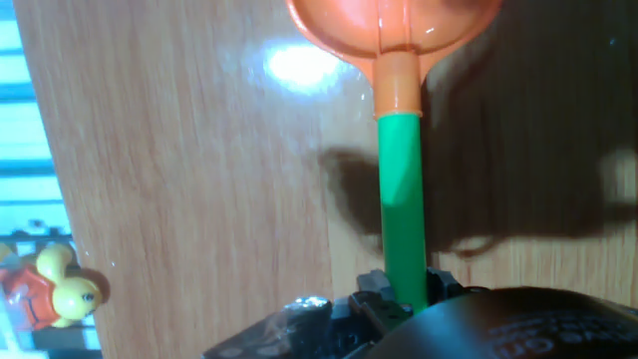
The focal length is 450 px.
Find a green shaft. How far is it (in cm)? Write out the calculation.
Pixel: (400, 138)
Opposite edges: (382, 214), (423, 212)
Span in the image = √((423 - 382)² + (214 - 212)²) = 41 px
Actual span ≈ 1.6 cm
Distance from the camera = focal length × actual span / span in the image = 450 × 1.6 / 41 = 17.6 cm
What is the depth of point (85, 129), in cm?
26.7
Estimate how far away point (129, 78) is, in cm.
25.3
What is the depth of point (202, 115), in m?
0.255
